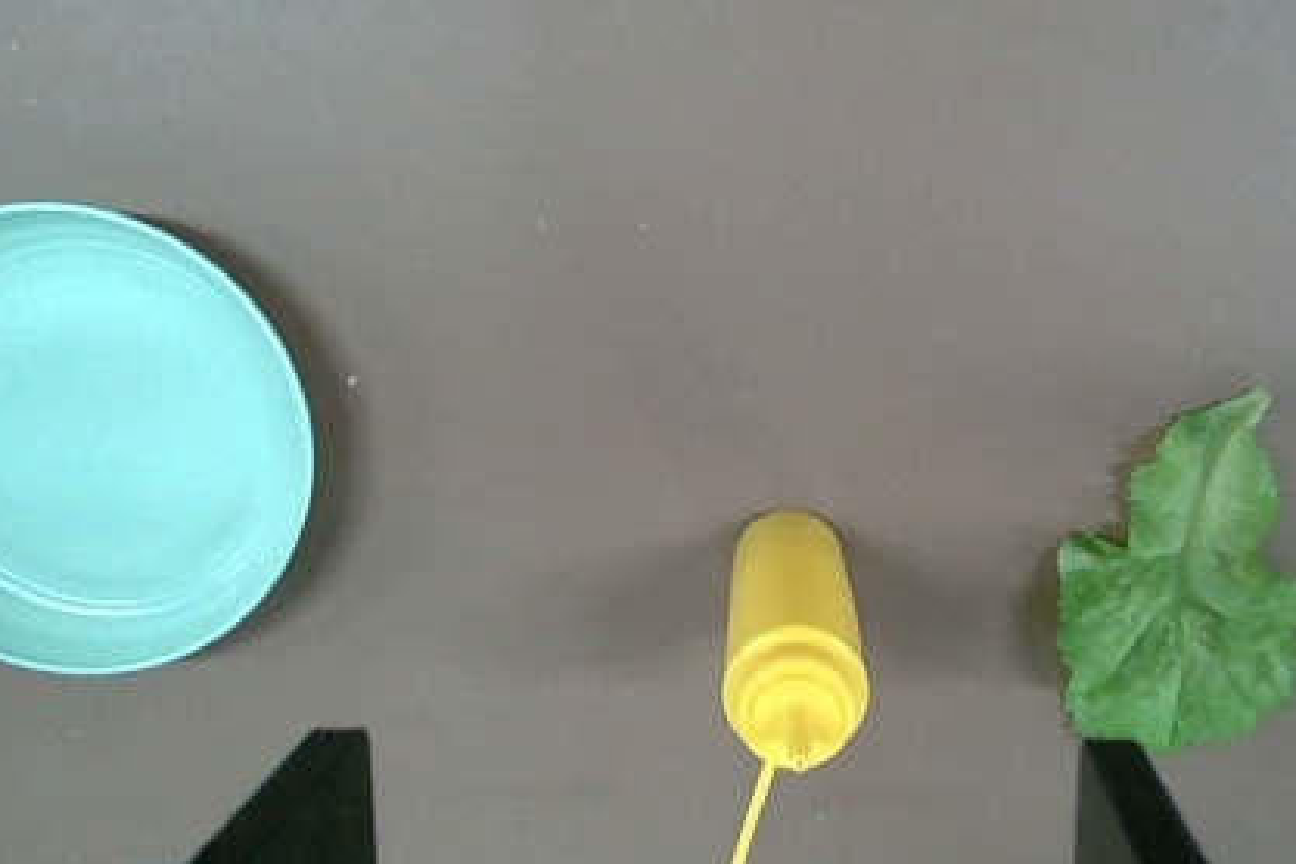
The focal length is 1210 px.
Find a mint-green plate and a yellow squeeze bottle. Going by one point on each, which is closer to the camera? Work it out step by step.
Mint-green plate: pixel (66, 424), depth ≈ 50.5 cm
Yellow squeeze bottle: pixel (797, 682), depth ≈ 38.3 cm
Comparison: 38.3 < 50.5
Closer to the camera: yellow squeeze bottle
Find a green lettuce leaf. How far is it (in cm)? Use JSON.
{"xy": [1176, 626], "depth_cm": 53.1}
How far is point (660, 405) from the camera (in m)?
0.518
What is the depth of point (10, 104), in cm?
48.8
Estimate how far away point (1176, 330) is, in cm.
52.1
